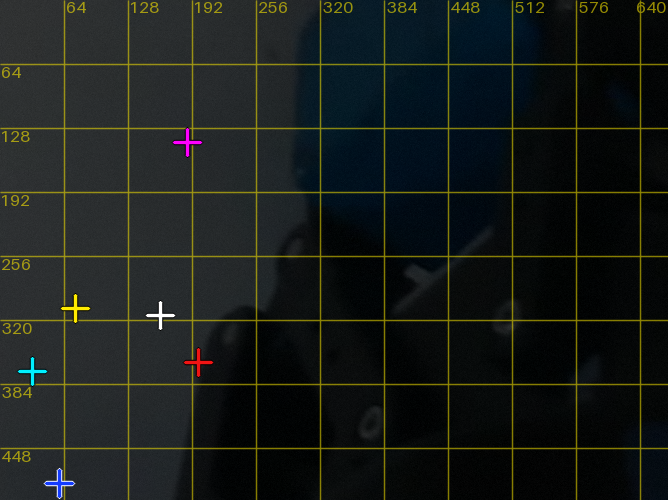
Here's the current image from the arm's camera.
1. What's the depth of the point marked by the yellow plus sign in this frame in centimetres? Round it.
about 38 cm
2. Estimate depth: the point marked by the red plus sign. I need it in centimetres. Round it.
about 40 cm
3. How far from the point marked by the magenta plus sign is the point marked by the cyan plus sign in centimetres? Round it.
about 10 cm
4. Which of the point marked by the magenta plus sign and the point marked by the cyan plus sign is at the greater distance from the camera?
the point marked by the cyan plus sign
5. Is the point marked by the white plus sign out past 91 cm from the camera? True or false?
false
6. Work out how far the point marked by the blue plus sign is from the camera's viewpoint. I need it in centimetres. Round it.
about 44 cm
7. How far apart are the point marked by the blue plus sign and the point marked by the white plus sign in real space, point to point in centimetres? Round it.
about 9 cm
